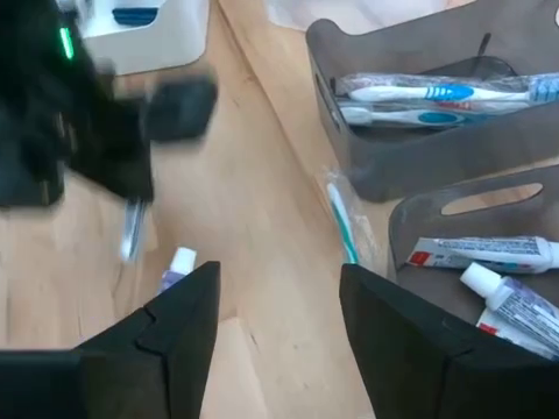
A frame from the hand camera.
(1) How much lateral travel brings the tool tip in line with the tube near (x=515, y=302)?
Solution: Right by 0.15 m
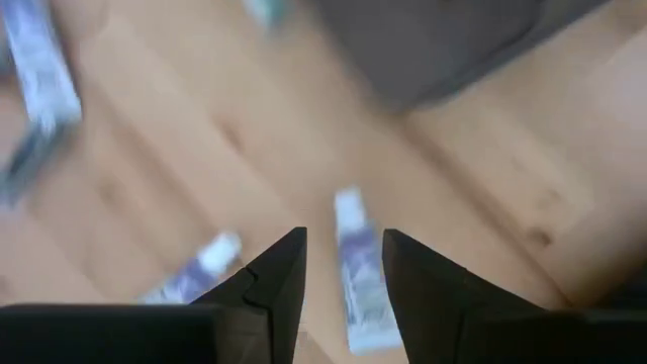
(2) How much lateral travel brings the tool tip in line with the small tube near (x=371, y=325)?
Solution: Right by 0.02 m
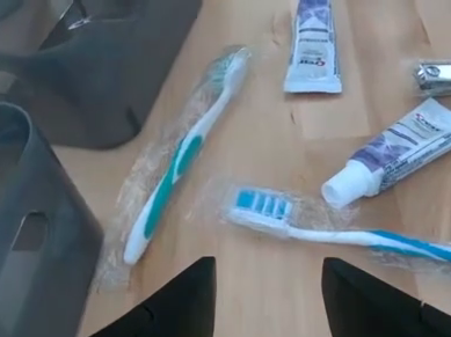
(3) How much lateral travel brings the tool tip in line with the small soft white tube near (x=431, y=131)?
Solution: Right by 0.10 m
